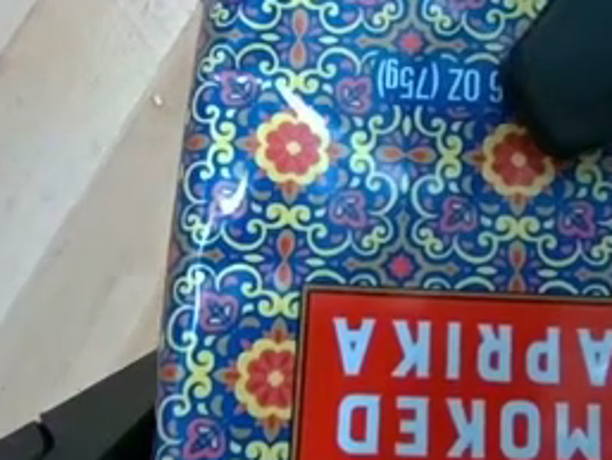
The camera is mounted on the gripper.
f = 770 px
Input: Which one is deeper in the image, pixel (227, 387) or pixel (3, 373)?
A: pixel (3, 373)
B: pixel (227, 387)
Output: A
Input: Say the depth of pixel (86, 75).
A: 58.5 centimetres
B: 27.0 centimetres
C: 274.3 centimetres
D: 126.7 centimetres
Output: B
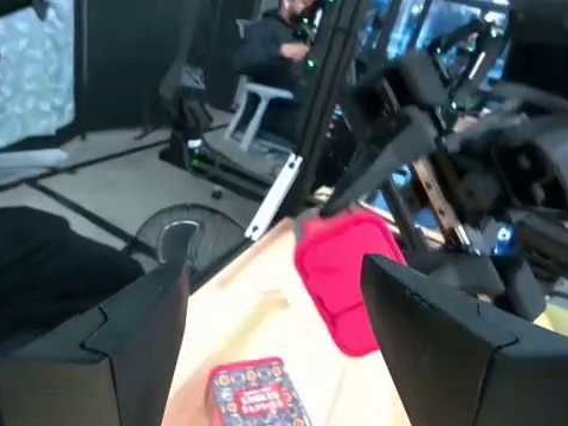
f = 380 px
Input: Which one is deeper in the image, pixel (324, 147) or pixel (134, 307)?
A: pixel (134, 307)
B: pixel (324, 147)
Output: B
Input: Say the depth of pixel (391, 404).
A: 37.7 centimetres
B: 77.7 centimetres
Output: A
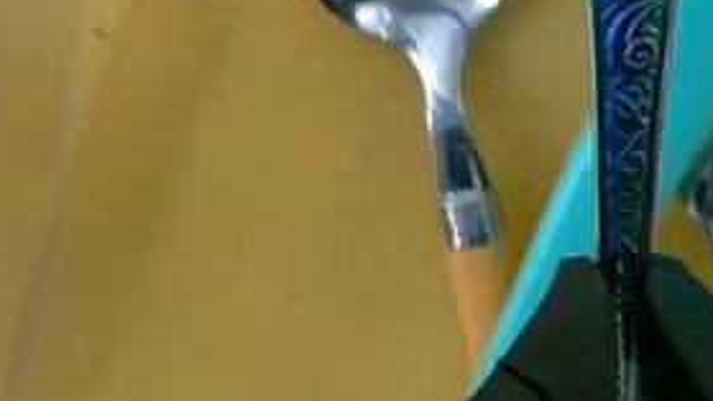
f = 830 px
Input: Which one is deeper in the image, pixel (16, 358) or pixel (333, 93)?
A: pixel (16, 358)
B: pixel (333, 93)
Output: A
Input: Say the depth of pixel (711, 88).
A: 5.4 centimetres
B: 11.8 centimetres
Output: B
